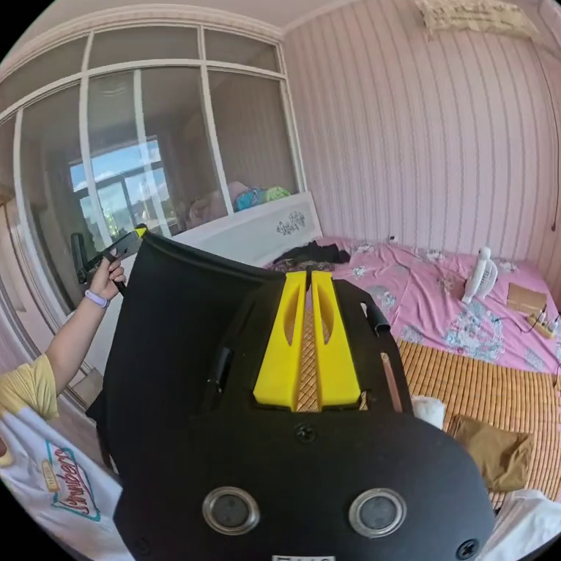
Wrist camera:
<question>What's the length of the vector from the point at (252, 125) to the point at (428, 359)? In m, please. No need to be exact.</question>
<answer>~2.65m.</answer>
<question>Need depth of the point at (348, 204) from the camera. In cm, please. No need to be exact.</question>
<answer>~176cm.</answer>
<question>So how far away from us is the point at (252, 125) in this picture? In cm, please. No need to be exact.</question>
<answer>~196cm.</answer>
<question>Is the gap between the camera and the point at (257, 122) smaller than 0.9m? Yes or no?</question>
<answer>No.</answer>
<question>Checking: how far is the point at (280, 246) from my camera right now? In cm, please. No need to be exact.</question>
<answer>~177cm.</answer>
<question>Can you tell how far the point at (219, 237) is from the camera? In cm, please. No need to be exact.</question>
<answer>~141cm.</answer>
